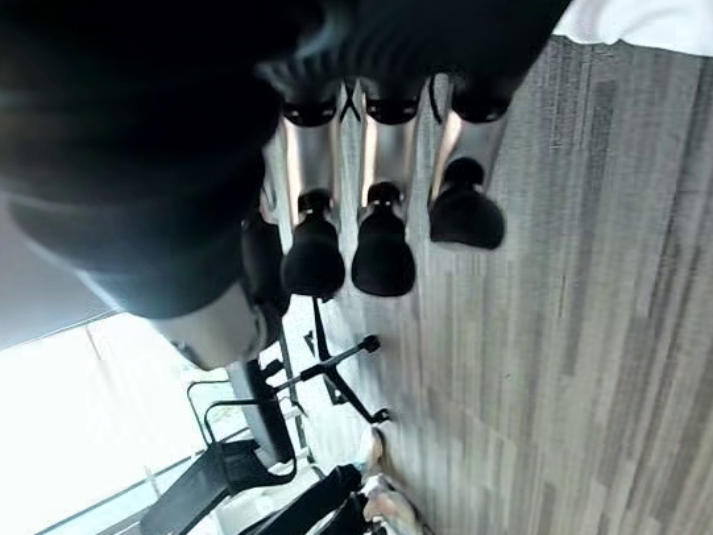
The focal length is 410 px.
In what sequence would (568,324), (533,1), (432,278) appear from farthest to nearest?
(432,278), (568,324), (533,1)

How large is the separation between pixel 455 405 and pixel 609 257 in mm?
599

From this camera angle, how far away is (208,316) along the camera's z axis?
10.1cm

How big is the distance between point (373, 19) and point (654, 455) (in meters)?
0.984

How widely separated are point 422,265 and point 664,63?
1.896 ft

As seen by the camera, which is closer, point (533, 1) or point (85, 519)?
point (533, 1)

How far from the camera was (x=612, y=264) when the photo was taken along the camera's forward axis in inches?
28.58

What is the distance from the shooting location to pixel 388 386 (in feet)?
4.544

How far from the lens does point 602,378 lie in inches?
32.17

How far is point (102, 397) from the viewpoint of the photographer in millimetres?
2126

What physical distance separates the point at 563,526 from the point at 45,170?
4.205 feet

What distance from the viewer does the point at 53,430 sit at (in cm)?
203.1

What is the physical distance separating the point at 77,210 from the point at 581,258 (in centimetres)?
81.7

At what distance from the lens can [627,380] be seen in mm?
783

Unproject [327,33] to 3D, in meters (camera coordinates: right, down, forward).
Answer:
(-0.005, -0.037, 0.066)

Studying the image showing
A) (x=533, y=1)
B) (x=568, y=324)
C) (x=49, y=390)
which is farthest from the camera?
(x=49, y=390)

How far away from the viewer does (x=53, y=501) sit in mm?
2127

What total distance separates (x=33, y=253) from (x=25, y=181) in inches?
63.12

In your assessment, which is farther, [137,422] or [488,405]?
[137,422]

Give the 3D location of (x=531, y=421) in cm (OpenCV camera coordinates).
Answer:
(39.3, 34.8, 97.9)

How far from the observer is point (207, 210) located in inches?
2.92

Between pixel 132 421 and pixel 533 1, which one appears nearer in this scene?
pixel 533 1

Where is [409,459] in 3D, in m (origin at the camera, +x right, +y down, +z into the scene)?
(0.181, 0.669, 1.466)
